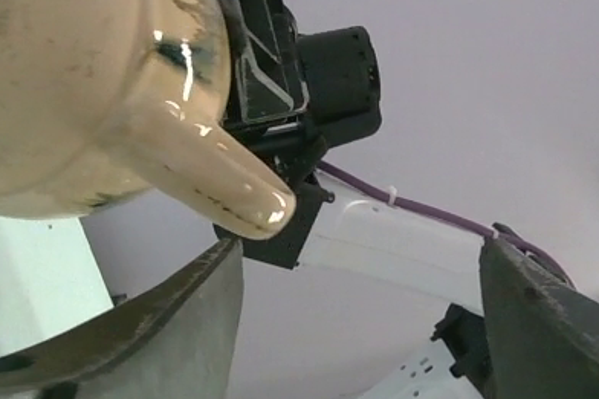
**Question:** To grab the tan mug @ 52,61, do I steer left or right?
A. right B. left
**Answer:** B

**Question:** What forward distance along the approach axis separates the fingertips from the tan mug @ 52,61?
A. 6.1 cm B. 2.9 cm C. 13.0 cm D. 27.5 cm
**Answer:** B

